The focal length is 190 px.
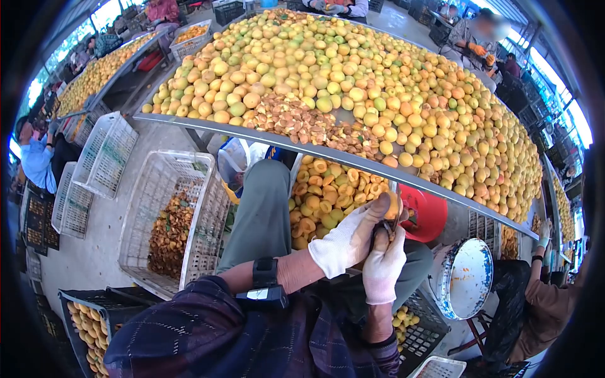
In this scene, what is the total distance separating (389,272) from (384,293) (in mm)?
36

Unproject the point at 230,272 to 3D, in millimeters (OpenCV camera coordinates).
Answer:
(-108, 123, 262)

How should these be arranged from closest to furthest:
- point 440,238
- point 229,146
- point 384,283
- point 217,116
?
1. point 384,283
2. point 217,116
3. point 229,146
4. point 440,238

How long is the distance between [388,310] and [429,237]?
62.7 cm

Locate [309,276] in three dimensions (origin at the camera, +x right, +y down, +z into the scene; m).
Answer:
(0.011, 0.124, 0.263)

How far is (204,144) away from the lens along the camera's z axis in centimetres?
80.8

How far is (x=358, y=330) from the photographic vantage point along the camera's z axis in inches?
11.22

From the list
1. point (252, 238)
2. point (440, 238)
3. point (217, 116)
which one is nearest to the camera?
point (252, 238)

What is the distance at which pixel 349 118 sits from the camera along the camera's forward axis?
0.581 m

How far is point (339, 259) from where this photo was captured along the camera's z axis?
0.838ft

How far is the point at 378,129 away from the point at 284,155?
0.444m

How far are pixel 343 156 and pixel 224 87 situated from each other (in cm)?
41.4

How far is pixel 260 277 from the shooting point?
0.843 ft

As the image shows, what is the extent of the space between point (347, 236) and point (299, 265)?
0.258 ft

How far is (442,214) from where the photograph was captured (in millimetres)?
784

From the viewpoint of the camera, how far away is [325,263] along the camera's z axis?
25.4 cm

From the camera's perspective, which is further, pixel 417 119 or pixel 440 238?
pixel 440 238

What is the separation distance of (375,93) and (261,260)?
568 millimetres

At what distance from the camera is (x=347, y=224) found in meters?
0.269

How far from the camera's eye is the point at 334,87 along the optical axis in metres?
0.522

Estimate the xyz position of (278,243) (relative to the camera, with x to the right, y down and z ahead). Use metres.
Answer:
(-0.057, 0.124, 0.456)

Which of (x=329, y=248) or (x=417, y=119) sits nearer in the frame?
(x=329, y=248)
